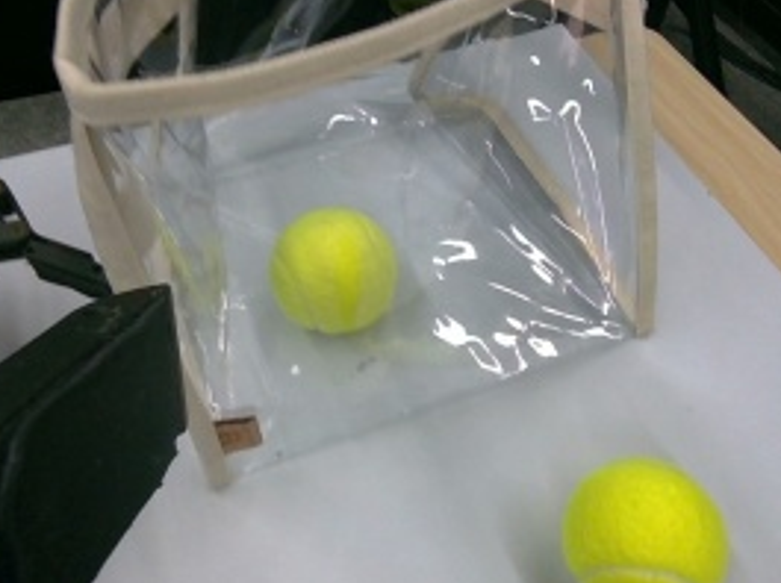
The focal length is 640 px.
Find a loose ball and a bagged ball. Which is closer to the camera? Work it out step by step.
Loose ball: pixel (641, 537), depth ≈ 24.6 cm
Bagged ball: pixel (337, 269), depth ≈ 31.4 cm
Comparison: 24.6 < 31.4
Answer: loose ball
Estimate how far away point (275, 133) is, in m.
0.438
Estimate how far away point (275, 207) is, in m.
0.410
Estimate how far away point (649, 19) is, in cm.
151.3
